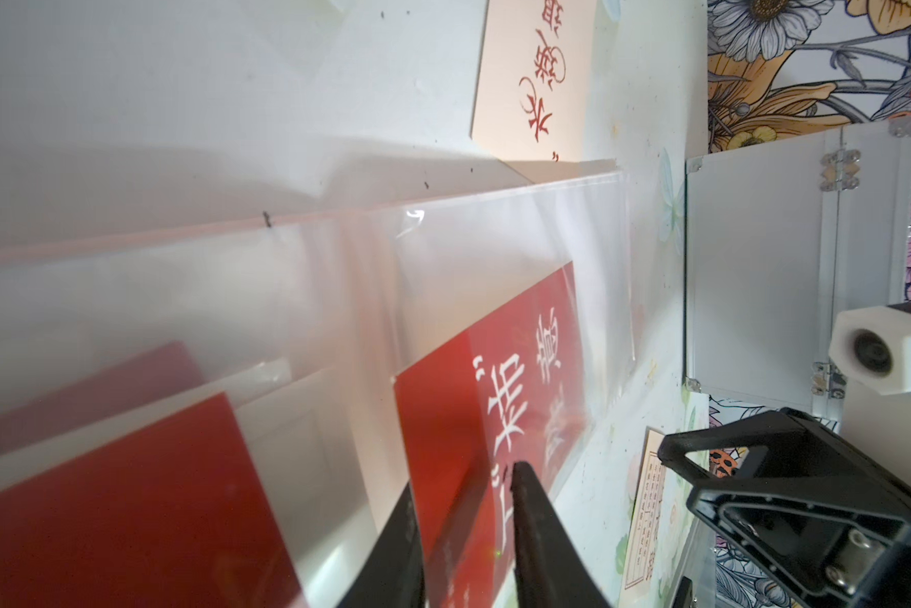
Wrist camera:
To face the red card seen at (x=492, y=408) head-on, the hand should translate 5 millimeters to the right and 3 millimeters up.
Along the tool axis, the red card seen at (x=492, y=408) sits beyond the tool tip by 24 millimeters.
